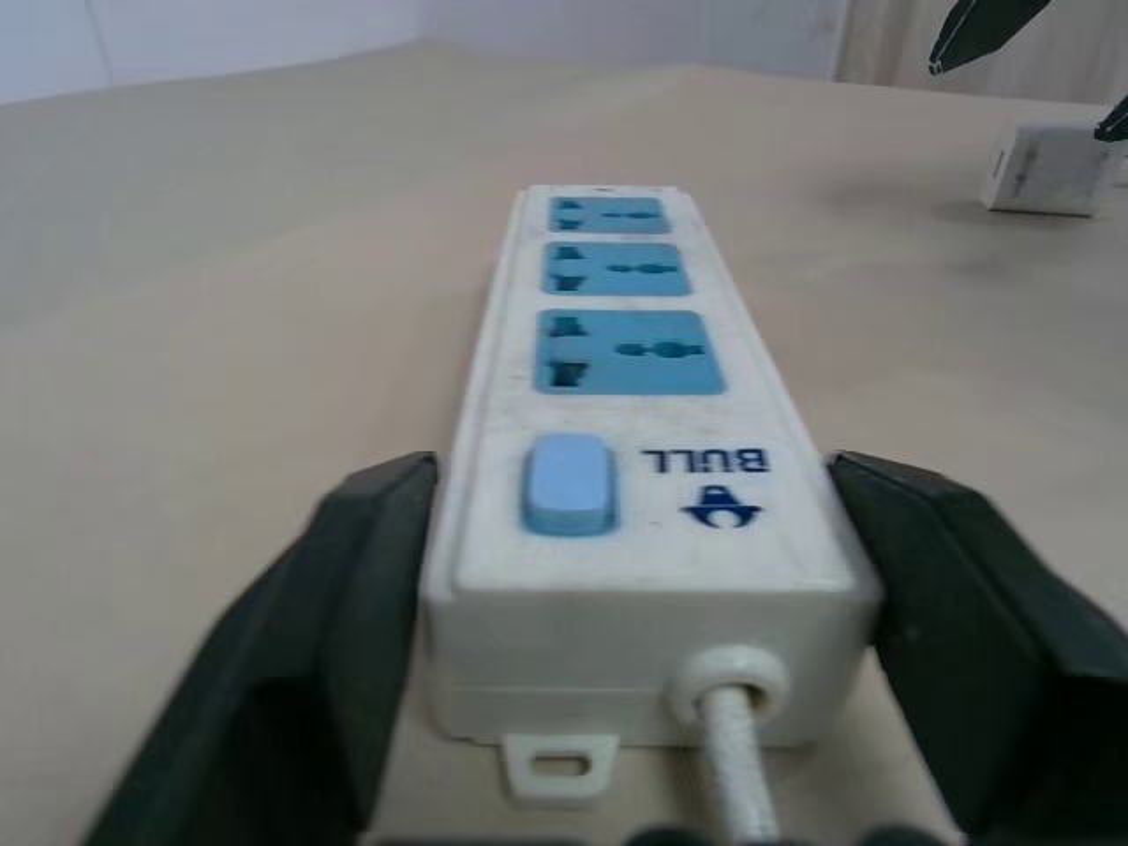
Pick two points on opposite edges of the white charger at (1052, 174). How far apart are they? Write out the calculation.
True size ≈ 3.8 cm
Edges: (1050, 213), (1057, 122)
Apparent size = √((1057 - 1050)² + (213 - 122)²) = 91 px
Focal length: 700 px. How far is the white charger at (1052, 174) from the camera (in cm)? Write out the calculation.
Depth = focal length × true size / apparent size = 700 × 3.8 / 91 = 29.2 cm
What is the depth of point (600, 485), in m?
0.093
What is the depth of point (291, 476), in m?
0.148
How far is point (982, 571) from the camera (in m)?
0.066
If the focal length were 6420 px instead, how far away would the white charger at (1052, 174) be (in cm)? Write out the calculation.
Depth = focal length × true size / apparent size = 6420 × 3.8 / 91 = 268.1 cm
